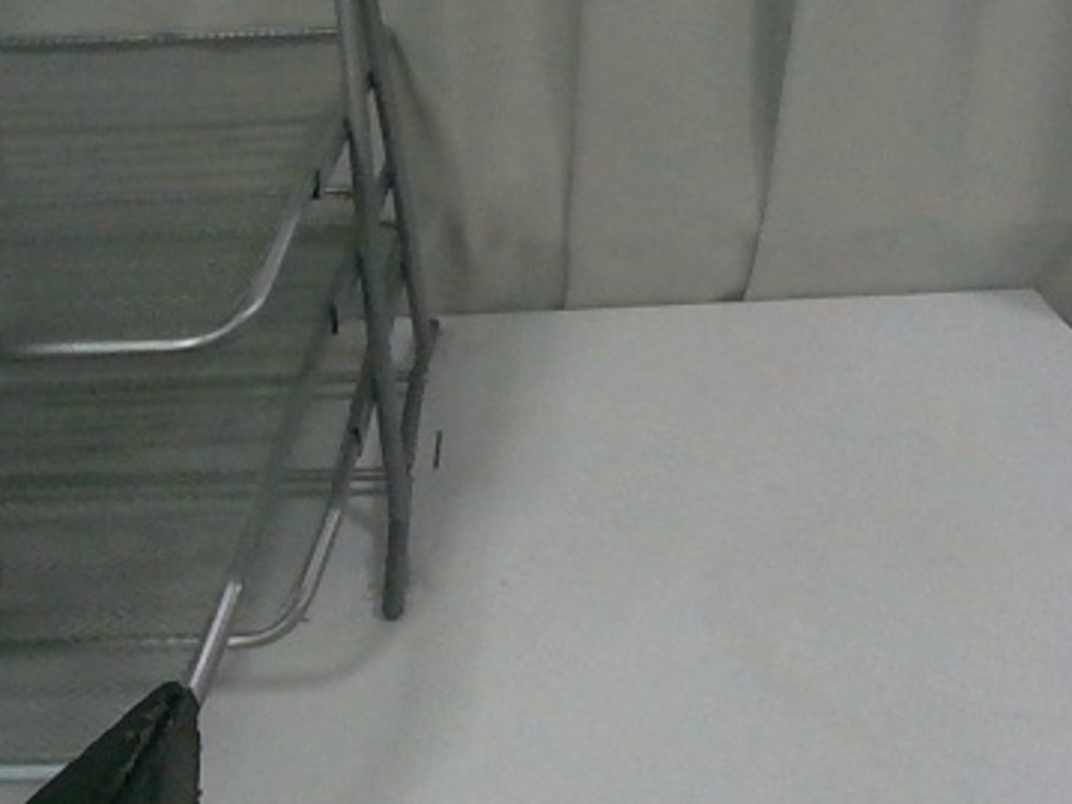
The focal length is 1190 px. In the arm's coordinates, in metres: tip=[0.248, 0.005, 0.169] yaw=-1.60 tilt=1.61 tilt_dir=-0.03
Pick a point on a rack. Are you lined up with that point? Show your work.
Rack: at (356, 76)
Where the gripper would land if it went straight down: below the image
Offset right in the image ≈ -0.086 m
Offset up in the image ≈ 0.426 m
Image right, in the arm's axes = (cos(yaw), sin(yaw)) = (cos(-1.60), sin(-1.60)) = (-0.029, -1.000)
Image up, in the arm's axes = (-sin(yaw), cos(yaw)) = (1.000, -0.029)
Move = offset right × image right + offset up × image up = -0.086 × (-0.029, -1.000) + 0.426 × (1.000, -0.029) = (0.428, 0.074) m
New position = tip + move = (0.248, 0.005) + (0.428, 0.074) = (0.676, 0.079) m
Length of the move = √(0.428² + 0.074²) = 0.434 m
Lined up (within 0.02 m)? 0.434 ≥ 0.02, so no
